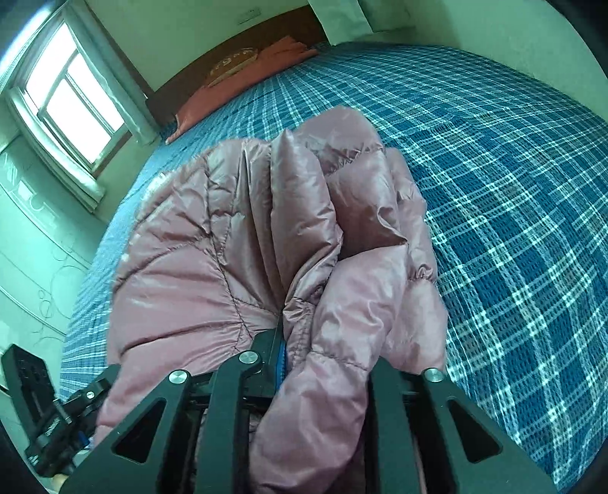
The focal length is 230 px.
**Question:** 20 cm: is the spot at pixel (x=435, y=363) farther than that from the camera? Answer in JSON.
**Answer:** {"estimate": false}

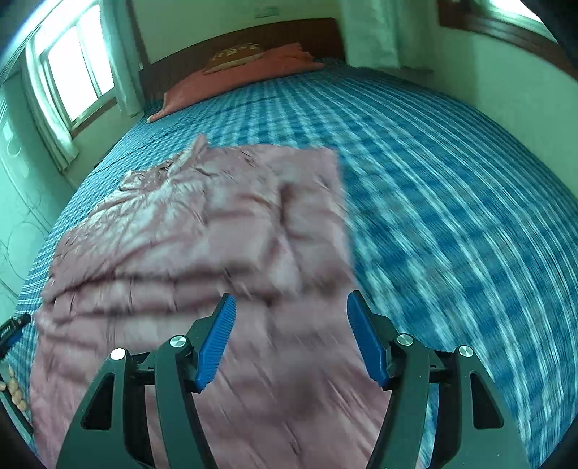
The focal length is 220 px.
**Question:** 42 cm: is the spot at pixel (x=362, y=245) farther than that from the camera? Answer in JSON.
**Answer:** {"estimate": false}

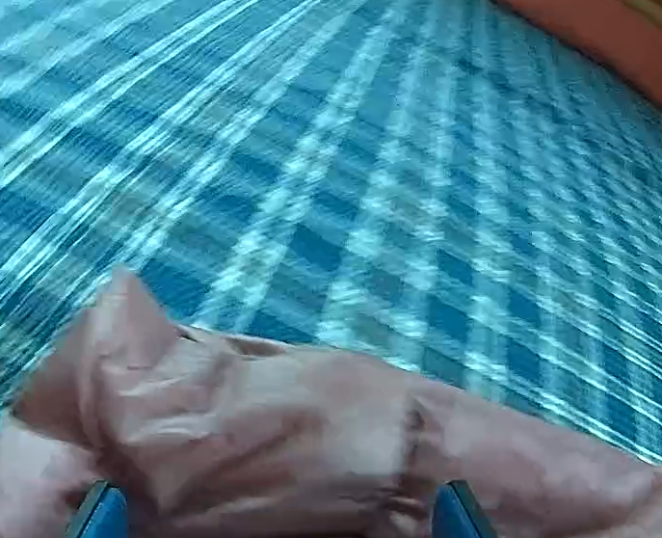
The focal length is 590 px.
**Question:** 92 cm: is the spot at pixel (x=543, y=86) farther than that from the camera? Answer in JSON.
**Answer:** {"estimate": false}

